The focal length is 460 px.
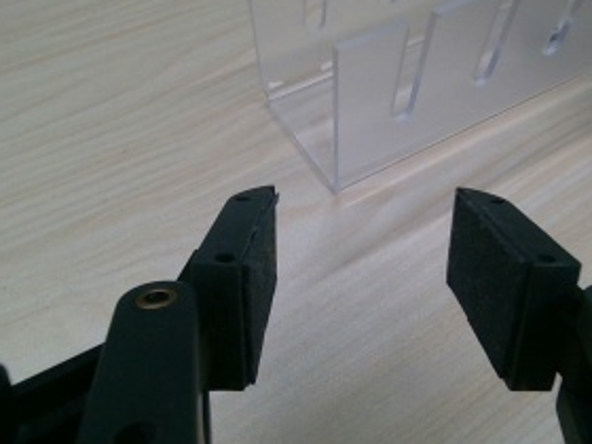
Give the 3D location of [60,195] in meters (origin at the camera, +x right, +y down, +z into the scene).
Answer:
(-0.095, -0.011, 0.195)

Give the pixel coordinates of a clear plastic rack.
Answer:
(436, 58)

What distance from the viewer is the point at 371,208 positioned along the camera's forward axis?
0.592 ft

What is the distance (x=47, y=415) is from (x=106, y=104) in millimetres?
185

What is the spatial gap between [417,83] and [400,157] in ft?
0.127

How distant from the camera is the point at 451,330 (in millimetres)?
150

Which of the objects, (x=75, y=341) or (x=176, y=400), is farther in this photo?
(x=75, y=341)

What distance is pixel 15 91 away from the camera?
0.234 metres

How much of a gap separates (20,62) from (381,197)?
0.200m

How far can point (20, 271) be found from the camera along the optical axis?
176mm

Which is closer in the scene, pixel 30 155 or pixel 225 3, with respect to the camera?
pixel 30 155

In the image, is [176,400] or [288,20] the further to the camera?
[288,20]

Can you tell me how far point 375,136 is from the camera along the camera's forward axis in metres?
0.169

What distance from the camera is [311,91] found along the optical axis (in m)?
0.218

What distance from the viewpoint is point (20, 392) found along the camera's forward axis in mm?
67

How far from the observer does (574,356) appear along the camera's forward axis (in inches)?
2.86

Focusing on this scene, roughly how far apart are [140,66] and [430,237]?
16.9cm

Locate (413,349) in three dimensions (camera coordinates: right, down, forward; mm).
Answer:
(39, 42, 148)
